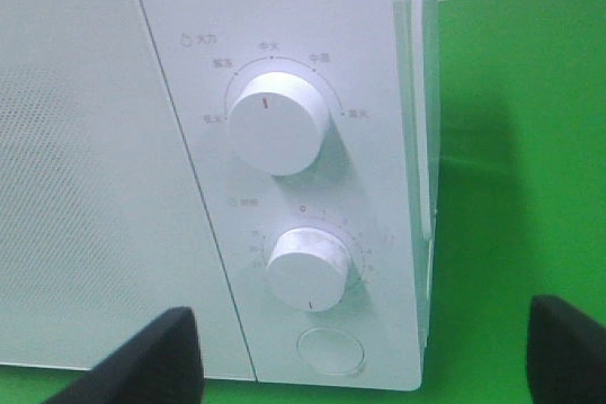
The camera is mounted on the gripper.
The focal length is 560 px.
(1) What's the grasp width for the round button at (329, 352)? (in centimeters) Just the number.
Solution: 3.5
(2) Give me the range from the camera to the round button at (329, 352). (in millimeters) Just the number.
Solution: 289
